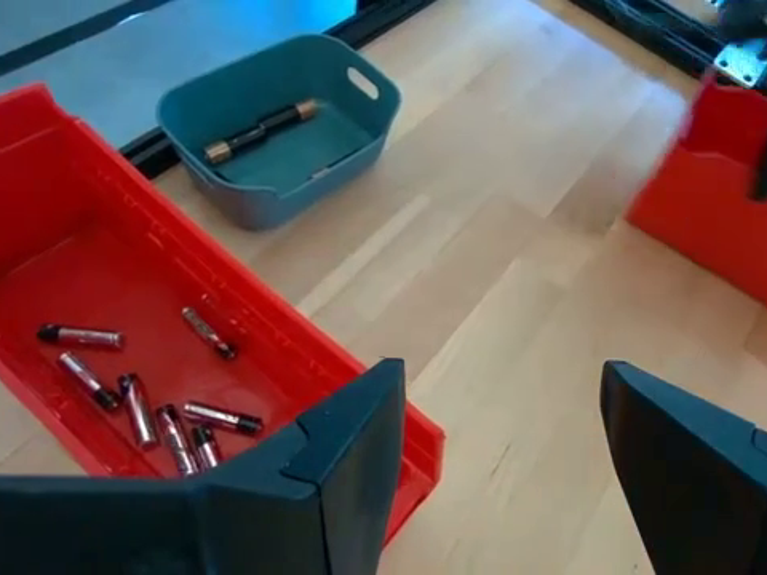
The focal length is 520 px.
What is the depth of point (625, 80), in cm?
55.3
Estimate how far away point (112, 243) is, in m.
0.338
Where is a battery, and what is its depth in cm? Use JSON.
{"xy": [203, 414], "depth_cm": 29.6}
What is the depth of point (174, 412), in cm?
29.7
